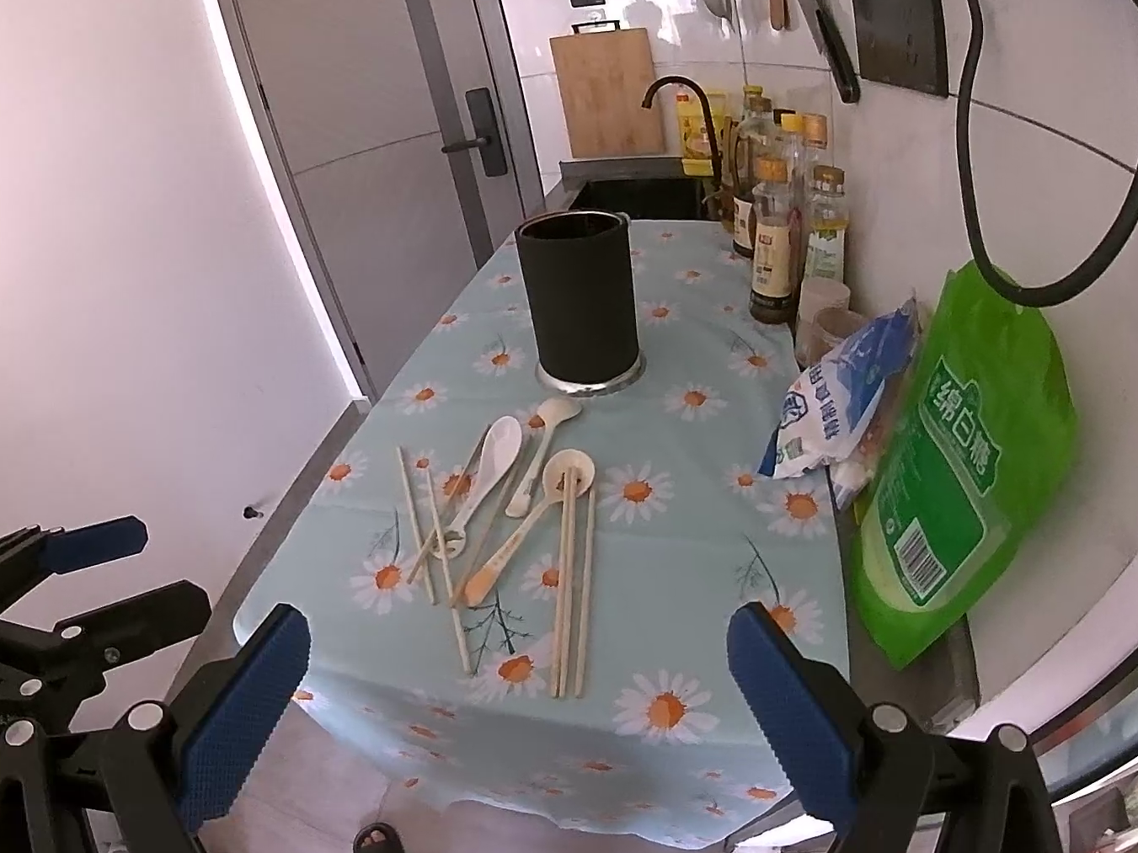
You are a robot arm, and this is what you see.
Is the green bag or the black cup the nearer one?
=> Pretty sure it's the green bag.
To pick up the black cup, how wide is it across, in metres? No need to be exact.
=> Somewhere near 0.10 m.
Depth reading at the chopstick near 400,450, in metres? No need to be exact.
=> Its depth is about 0.51 m.
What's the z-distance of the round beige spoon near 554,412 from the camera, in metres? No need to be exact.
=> Roughly 0.49 m from the viewpoint.
